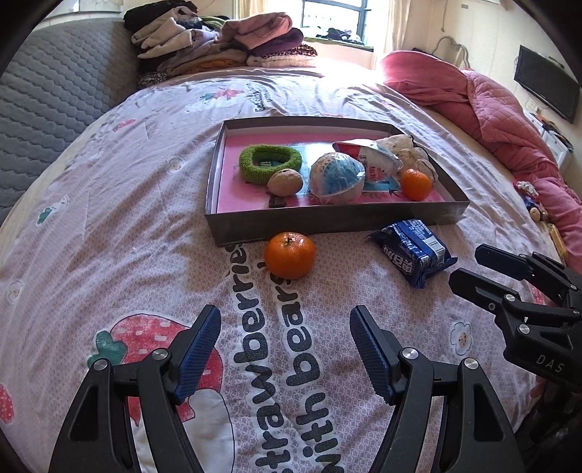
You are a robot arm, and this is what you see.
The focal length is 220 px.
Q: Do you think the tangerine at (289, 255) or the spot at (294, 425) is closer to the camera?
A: the spot at (294, 425)
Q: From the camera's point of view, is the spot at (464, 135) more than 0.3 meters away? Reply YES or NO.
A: YES
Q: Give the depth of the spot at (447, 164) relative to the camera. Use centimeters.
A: 32.0 centimeters
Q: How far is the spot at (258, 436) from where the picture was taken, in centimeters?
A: 10.3 centimeters
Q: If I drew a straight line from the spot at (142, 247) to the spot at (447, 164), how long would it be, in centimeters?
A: 48.9 centimeters
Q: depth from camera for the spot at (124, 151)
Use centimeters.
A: 29.9 centimeters
